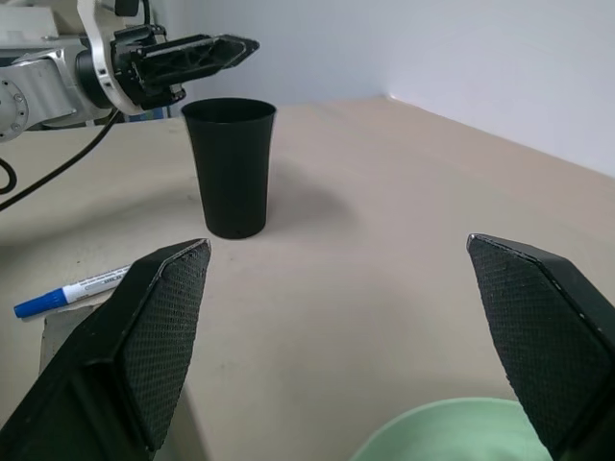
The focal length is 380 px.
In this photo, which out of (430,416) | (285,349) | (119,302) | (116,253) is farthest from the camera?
(116,253)

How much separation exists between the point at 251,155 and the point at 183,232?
10.3cm

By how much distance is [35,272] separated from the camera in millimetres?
308

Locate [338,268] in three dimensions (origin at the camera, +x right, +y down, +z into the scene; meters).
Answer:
(0.029, 0.031, 0.318)

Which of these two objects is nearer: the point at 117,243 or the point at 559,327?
the point at 559,327

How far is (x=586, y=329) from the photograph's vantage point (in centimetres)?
6.1

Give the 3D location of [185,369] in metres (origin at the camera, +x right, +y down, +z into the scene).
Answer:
(-0.026, 0.031, 0.085)

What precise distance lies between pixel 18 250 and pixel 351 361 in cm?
30.3

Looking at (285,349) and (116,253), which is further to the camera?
(116,253)

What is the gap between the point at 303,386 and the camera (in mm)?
223

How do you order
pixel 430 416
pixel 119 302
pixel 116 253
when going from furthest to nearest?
pixel 116 253, pixel 430 416, pixel 119 302

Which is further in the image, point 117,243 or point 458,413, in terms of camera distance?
point 117,243

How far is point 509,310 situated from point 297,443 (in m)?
0.15

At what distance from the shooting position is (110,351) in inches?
2.27

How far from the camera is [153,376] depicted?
0.222 feet

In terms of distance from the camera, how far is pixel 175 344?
7.8 cm

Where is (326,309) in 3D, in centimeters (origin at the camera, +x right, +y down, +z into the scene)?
(1.6, 5.7, 27.7)

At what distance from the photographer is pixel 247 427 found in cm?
20.1

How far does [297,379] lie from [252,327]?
0.174ft

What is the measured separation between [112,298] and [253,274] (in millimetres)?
245

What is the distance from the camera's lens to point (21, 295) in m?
0.28

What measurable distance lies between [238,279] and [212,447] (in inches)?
5.33

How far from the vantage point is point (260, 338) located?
0.25 metres
